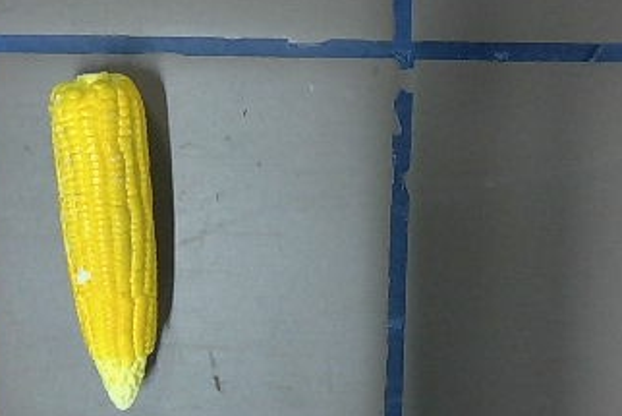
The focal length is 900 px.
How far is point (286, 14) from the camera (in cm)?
48.5
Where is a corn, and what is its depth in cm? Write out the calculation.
Location: (97, 118)
Edge pixels: (93, 73), (124, 409)
Apparent size = sqrt((124 - 93)^2 + (409 - 73)^2) = 337 px
Real size: about 18.5 cm
Distance from the camera = focal length * real size / apparent size = 900 * 18.5 / 337 = 49.4 cm
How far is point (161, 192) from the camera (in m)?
0.505
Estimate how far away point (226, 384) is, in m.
0.521
